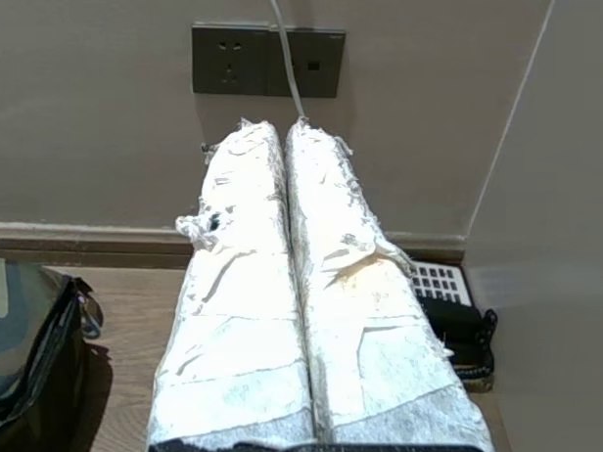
**Report the depth value at the phone @ column 455, row 313. Measure in mm. Number only.**
895

**Measure the straight-line distance from the phone @ column 455, row 313 to pixel column 513, row 28. Measure in mm. Number only.**
375

**From the camera, how far is pixel column 327, row 106? Measure in mm. Number only.**
810

**Any idea how far pixel column 520, row 392 is from pixel column 327, row 106? Measure in mm. Number only.**
424

**What's the z-distance of pixel column 561, row 341 from the camera? Measure in mm. Number only.**
730

**Work out how far pixel column 561, row 341 is from pixel column 141, row 16. Measure in mm. Number only.**
588

